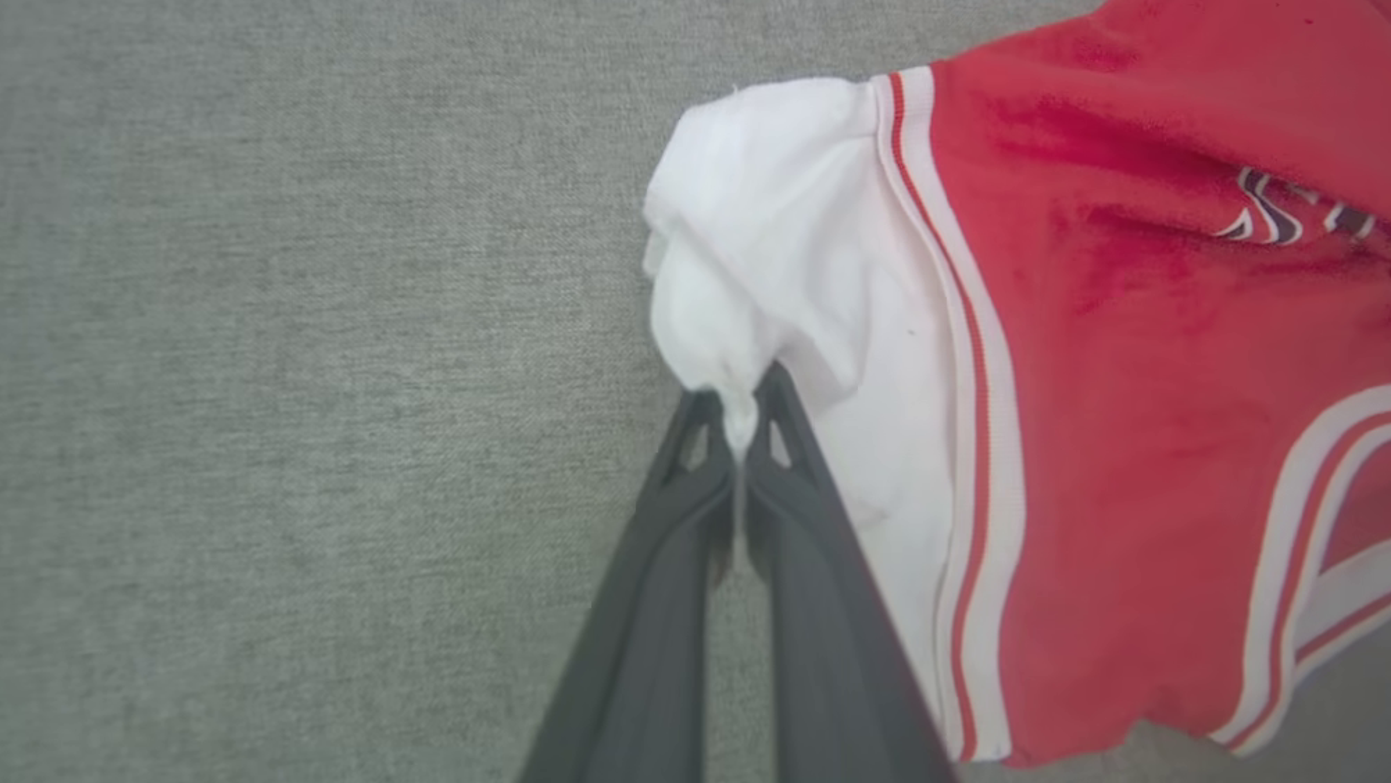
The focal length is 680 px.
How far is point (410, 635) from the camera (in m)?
0.137
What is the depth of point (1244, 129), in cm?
17.8
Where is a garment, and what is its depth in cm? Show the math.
Pixel: (1130, 310)
Opposite edges: (1080, 16), (1326, 660)
Size in pixels = √((1326 − 1080)² + (660 − 16)²) = 689 px
Physical size ≈ 19.6 cm
Distance from the camera = focal length × physical size / size in pixels = 680 × 19.6 / 689 = 19.3 cm
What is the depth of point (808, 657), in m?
0.064
